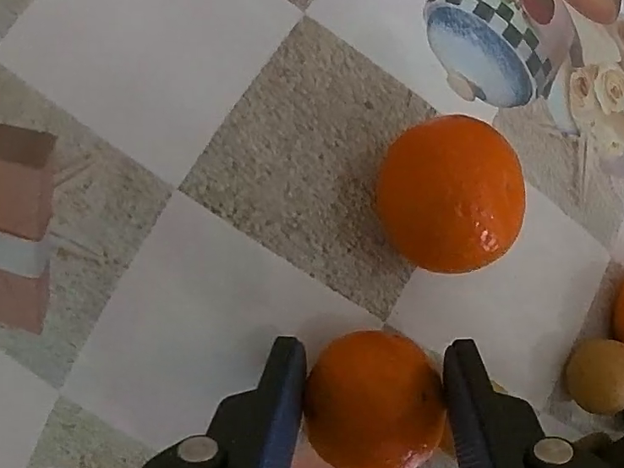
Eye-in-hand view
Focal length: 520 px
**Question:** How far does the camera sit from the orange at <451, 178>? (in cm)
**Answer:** ~11.5 cm

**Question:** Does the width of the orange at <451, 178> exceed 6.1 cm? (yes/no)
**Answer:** No

